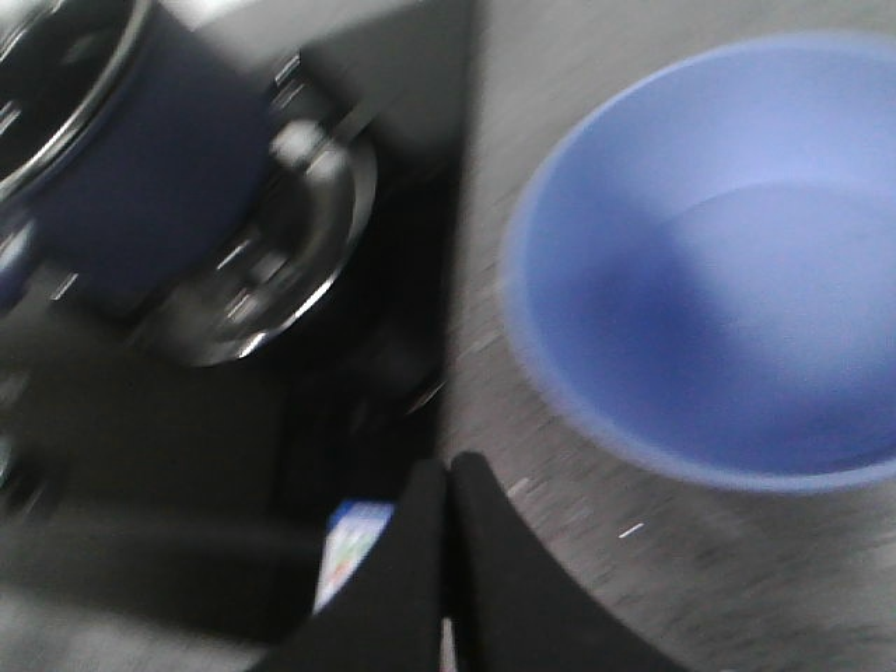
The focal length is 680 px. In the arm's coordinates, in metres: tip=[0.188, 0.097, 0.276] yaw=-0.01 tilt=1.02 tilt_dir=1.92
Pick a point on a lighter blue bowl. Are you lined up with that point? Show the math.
Lighter blue bowl: pixel (702, 248)
Where the gripper would land if lowered vertically: (685, 620)
Gap right in the image ≈ 0.037 m
Gap up in the image ≈ 0.130 m
Image right, in the arm's axes = (cos(yaw), sin(yaw)) = (cos(-0.01), sin(-0.01)) = (1.000, -0.010)
Image up, in the arm's axes = (-sin(yaw), cos(yaw)) = (0.010, 1.000)
Move = gap right · image right + gap up · image up = 0.037 · (1.000, -0.010) + 0.130 · (0.010, 1.000) = (0.038, 0.130) m
New position = tip + move = (0.188, 0.097) + (0.038, 0.130) = (0.226, 0.227) m
Length of the move = √(0.038² + 0.130²) = 0.135 m
Lined up (within 0.02 m)? 0.135 ≥ 0.02, so no
